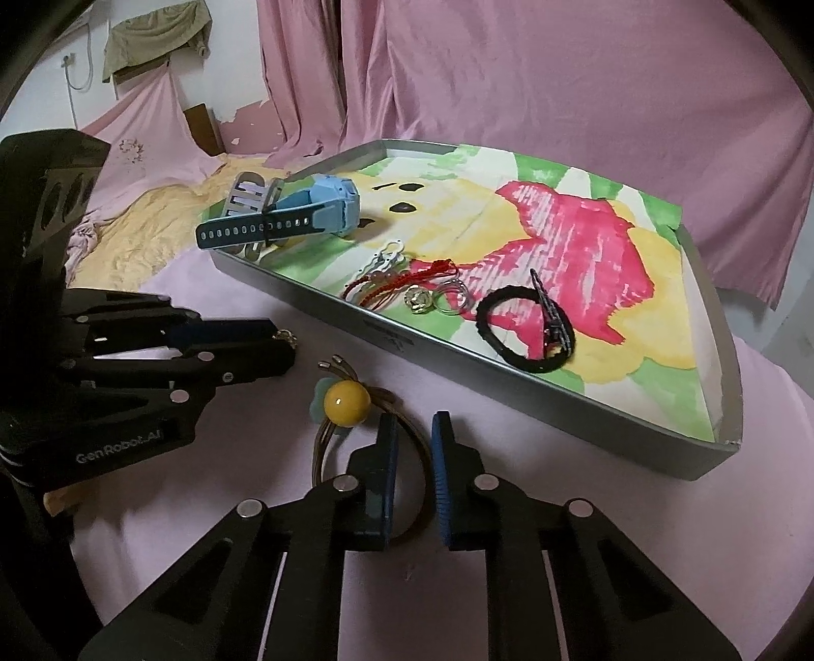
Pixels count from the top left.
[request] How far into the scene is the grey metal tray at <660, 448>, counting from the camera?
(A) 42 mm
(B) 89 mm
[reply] B
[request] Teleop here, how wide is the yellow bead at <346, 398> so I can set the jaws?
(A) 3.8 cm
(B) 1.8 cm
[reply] B
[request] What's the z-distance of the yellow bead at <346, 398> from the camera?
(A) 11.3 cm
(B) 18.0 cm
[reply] A
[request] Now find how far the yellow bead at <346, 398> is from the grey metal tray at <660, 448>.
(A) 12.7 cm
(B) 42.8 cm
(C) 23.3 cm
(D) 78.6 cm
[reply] A
